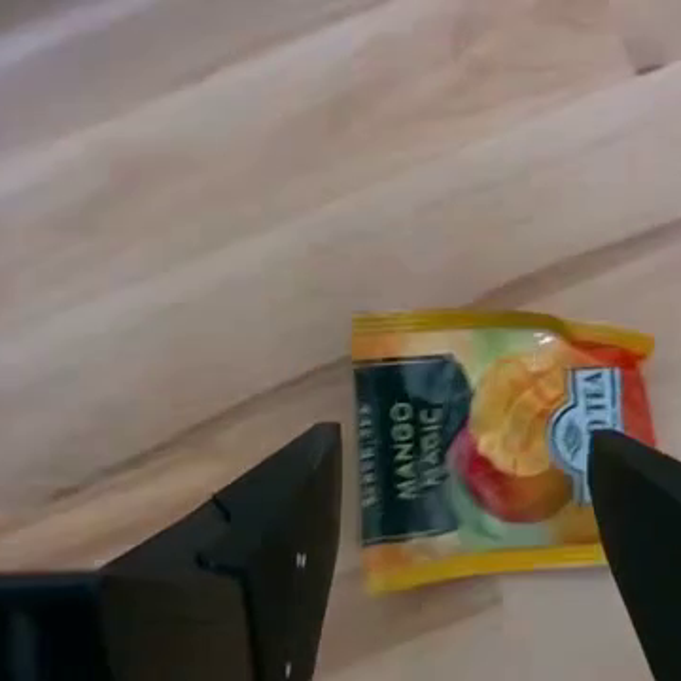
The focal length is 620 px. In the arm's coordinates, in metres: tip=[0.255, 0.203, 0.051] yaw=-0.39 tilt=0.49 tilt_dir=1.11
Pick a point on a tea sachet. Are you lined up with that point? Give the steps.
Tea sachet: pixel (498, 449)
Where the gripper would land: (455, 448)
Gap right in the picture ≈ 0.011 m
Gap up in the picture ≈ -0.001 m
Picture right, in the arm's axes = (cos(yaw), sin(yaw)) = (cos(-0.39), sin(-0.39)) = (0.925, -0.380)
Picture up, in the arm's axes = (-sin(yaw), cos(yaw)) = (0.380, 0.925)
Move = gap right × picture right + gap up × picture up = 0.011 × (0.925, -0.380) + (-0.001) × (0.380, 0.925) = (0.010, -0.005) m
Goal = tip + move = (0.255, 0.203) + (0.010, -0.005) = (0.265, 0.198) m
Length of the move = √(0.010² + (-0.005)²) = 0.011 m
Lined up (within 0.02 m)? 0.011 < 0.02, so yes
